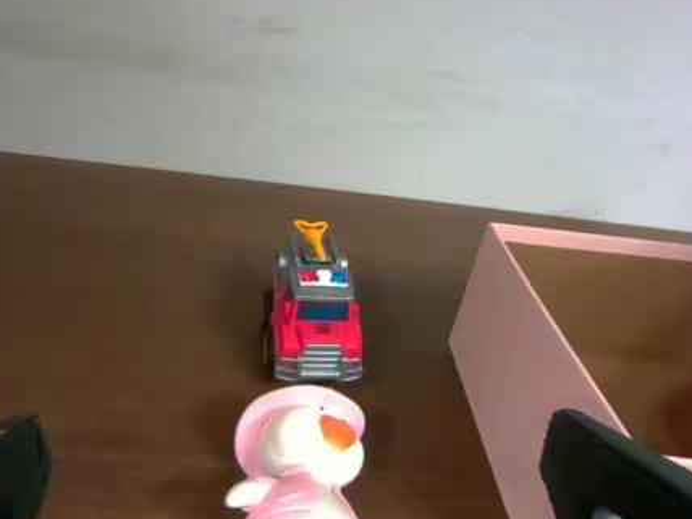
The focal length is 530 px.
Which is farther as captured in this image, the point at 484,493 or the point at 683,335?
the point at 683,335

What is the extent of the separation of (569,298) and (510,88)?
0.29m

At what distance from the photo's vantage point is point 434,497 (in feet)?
0.95

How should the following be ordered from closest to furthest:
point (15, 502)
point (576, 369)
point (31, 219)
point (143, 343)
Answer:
1. point (15, 502)
2. point (576, 369)
3. point (143, 343)
4. point (31, 219)

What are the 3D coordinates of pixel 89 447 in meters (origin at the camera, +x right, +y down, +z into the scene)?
(-0.140, 0.103, 0.274)

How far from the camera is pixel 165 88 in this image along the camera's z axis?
56.3cm

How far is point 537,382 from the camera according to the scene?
10.82 inches

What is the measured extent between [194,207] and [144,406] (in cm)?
27.7

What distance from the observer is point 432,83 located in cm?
57.6

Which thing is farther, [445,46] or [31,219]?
[445,46]

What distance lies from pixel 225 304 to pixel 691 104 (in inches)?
21.67

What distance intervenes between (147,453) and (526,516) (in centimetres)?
19.9

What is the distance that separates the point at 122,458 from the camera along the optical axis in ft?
0.89

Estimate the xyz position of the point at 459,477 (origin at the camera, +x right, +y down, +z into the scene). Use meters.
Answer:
(0.063, 0.123, 0.303)

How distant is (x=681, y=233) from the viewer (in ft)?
2.22

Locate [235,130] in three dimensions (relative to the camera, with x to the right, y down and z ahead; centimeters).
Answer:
(-12.8, -14.8, 59.1)

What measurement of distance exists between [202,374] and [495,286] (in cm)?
19.5

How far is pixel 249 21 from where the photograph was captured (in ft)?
1.75

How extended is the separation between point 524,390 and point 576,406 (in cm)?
4.7

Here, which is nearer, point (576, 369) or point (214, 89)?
point (576, 369)

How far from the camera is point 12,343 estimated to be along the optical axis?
1.080 ft

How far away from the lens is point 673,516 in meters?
0.07

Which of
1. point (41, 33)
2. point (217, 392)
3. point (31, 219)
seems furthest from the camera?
point (41, 33)
